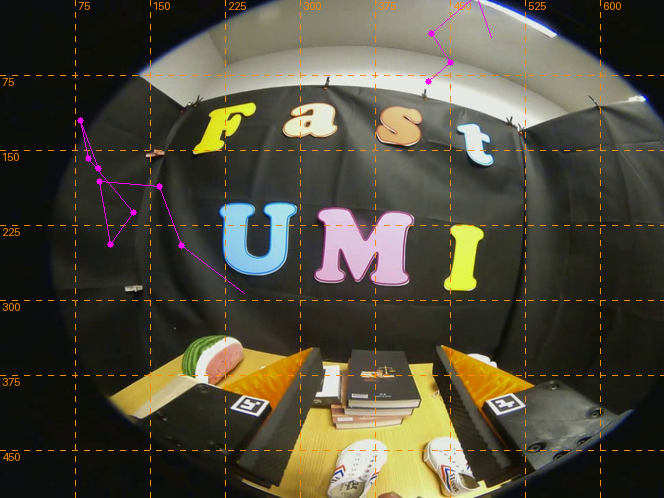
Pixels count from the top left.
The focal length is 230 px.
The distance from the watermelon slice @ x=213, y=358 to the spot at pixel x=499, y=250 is 125.8 cm.
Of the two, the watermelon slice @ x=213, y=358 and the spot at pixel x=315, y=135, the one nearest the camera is the watermelon slice @ x=213, y=358.
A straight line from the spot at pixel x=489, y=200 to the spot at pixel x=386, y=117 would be 67.6 cm long.
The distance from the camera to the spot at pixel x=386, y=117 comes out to 88.8 cm.
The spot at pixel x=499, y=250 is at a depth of 85.8 cm.
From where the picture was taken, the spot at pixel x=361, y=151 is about 88.4 cm away.
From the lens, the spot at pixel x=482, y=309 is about 85.3 cm away.
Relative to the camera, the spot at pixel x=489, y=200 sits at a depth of 86.6 cm.
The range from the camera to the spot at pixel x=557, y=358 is 53.6 cm.
